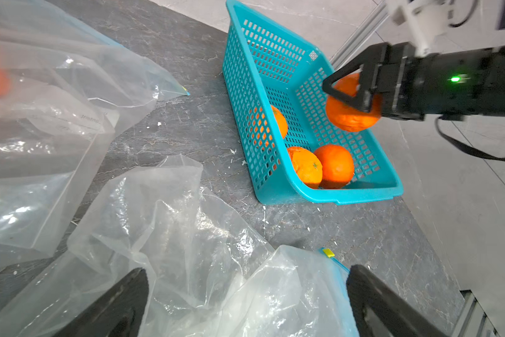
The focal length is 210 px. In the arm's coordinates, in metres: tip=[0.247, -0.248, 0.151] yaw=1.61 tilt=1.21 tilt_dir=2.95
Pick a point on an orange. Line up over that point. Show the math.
Orange: pixel (334, 156)
Where the gripper would land: (170, 311)
Gap right in the picture ~ 0.208 m
Gap up in the picture ~ 0.207 m
Picture right, in the arm's axes = (cos(yaw), sin(yaw)) = (cos(1.61), sin(1.61)) = (-0.039, 0.999)
Picture up, in the arm's axes = (-sin(yaw), cos(yaw)) = (-0.999, -0.039)
Move = gap right * picture right + gap up * picture up = 0.208 * (-0.039, 0.999) + 0.207 * (-0.999, -0.039) = (-0.215, 0.200) m
New position = tip + move = (0.247, -0.248) + (-0.215, 0.200) = (0.032, -0.048) m
Distance to move = sqrt((-0.215)**2 + 0.200**2) = 0.294 m
Lined up already (within 0.02 m)? 0.294 >= 0.02, so no
